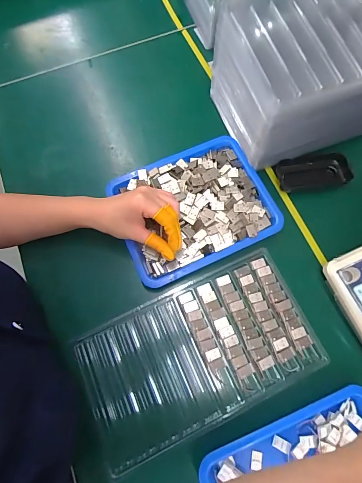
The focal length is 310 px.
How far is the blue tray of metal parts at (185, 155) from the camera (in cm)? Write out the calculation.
Edge pixels: (125, 244), (263, 182)
Physical size ≈ 22.0 cm
Size in the image = √((263 - 125)² + (244 - 182)²) = 151 px
Depth = focal length · physical size / size in the image = 310 · 22.0 / 151 = 45.2 cm
